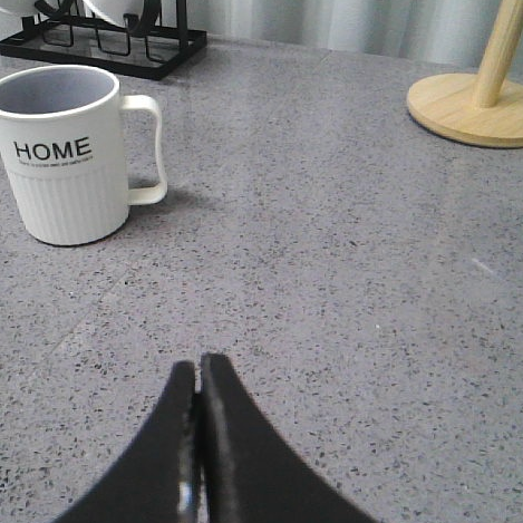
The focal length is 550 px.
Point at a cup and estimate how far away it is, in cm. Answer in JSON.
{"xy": [67, 181], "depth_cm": 32.9}
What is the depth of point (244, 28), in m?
0.700
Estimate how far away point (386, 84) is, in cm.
59.2
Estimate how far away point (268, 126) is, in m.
0.514
